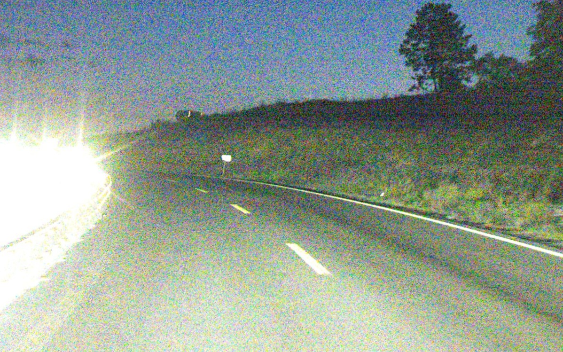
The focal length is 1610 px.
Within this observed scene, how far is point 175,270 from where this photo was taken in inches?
807

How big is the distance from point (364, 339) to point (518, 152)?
5413cm

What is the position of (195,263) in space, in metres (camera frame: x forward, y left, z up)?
(21.43, 1.15, -1.16)

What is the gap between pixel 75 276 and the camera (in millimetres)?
19226

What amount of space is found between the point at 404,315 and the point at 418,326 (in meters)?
0.96

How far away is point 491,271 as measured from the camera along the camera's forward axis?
69.8 ft

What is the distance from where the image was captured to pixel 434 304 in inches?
651

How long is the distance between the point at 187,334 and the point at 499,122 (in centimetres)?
6544

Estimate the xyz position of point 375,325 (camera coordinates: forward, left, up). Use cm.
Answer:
(1429, -83, -132)

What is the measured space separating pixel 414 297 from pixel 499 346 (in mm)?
4372

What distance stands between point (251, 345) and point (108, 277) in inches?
269

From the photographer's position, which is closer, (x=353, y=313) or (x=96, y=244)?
(x=353, y=313)

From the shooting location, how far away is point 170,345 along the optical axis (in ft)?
41.3

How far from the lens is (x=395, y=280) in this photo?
19.5 metres

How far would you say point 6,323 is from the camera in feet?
45.9

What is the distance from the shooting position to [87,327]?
45.2ft

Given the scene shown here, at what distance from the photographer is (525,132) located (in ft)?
230

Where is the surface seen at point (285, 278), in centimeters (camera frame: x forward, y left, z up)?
(1937, -4, -123)

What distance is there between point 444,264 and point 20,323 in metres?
9.33

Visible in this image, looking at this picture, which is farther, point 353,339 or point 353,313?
point 353,313

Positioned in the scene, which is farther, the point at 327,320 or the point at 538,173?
the point at 538,173

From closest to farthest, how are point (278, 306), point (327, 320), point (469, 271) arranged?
1. point (327, 320)
2. point (278, 306)
3. point (469, 271)

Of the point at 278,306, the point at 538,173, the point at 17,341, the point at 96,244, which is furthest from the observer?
the point at 538,173
